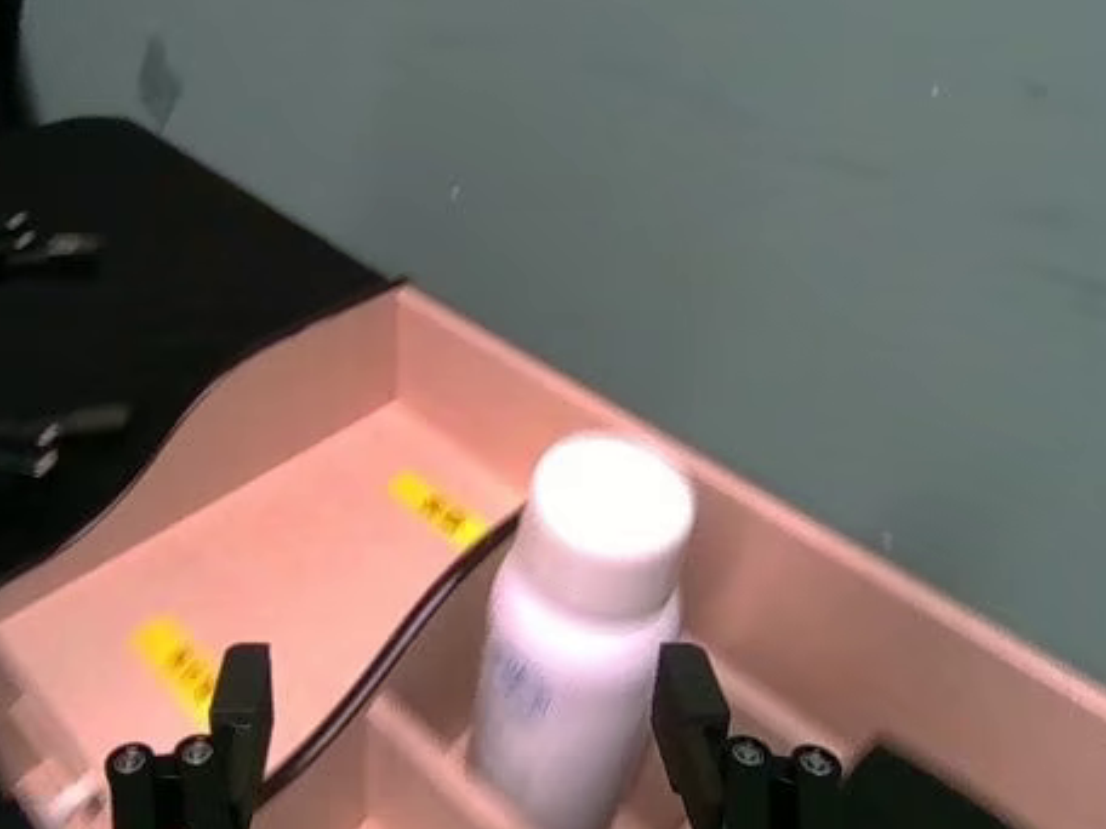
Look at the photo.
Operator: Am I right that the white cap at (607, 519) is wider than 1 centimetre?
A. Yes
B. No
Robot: A
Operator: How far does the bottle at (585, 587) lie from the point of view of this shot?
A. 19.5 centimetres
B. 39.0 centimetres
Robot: A
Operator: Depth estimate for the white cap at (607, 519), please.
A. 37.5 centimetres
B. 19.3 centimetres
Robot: B
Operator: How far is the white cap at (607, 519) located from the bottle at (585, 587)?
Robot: 1.5 centimetres
